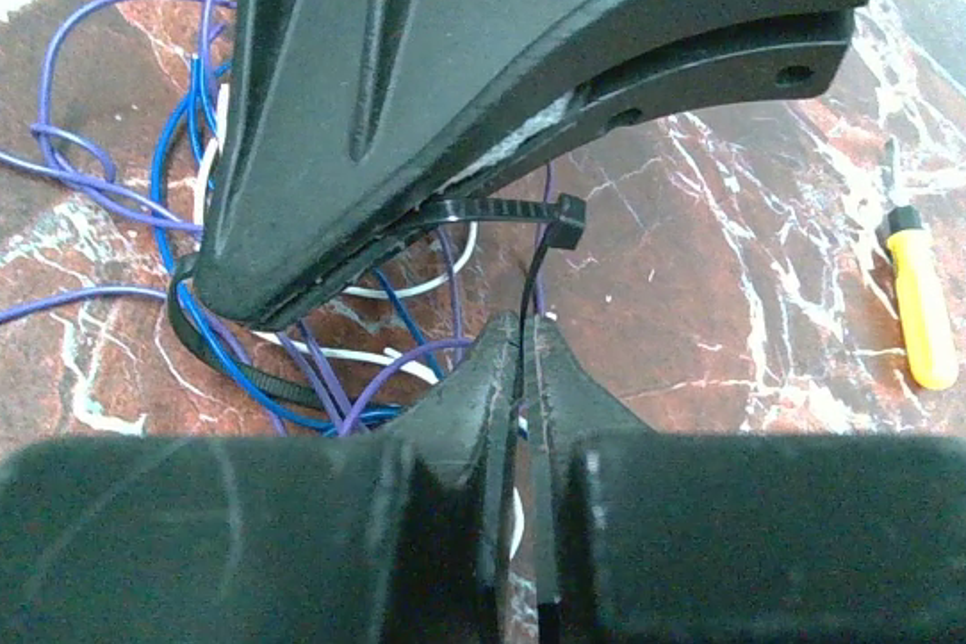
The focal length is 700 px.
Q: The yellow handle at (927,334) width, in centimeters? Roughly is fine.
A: 2
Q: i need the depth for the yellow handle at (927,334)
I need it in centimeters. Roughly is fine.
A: 30
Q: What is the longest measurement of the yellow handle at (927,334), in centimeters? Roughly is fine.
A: 8
